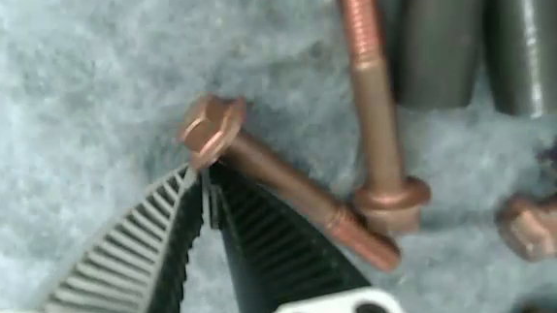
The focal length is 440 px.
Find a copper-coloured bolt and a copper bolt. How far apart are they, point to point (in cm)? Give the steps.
Copper-coloured bolt: at (392, 197), depth: about 11.5 cm
Copper bolt: at (525, 221), depth: about 12.3 cm
Gap in the image plane: about 4.1 cm
Depth gap = 12.3 - 11.5 = 0.8 cm
Total distance = sqrt(gap in the image plane^2 + depth gap^2) = sqrt(4.1^2 + 0.8^2) = 4.2 cm
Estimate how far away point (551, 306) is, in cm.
14.2
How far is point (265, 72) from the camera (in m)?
0.113
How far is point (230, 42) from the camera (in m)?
0.110
